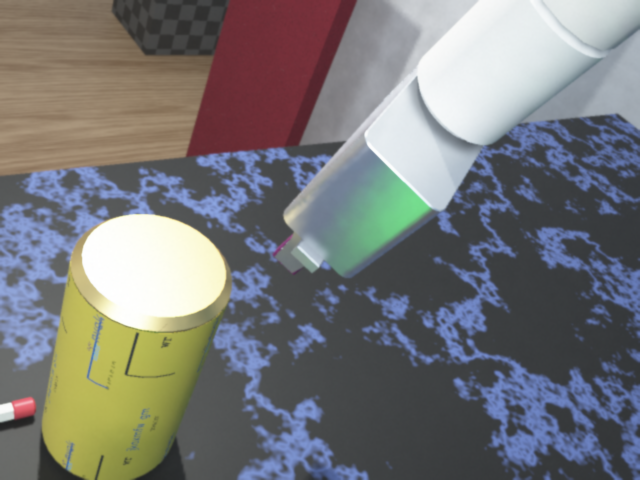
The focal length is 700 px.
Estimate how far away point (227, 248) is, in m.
0.493
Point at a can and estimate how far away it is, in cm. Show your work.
Pixel: (131, 344)
Edge pixels: (57, 336), (204, 362)
Size in pixels = sqrt((204 - 57)^2 + (362 - 336)^2) = 149 px
Physical size ≈ 6.2 cm
Depth = focal length * physical size / size in pixels = 700 * 6.2 / 149 = 29.1 cm
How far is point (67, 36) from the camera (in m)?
2.191
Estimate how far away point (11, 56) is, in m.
2.008
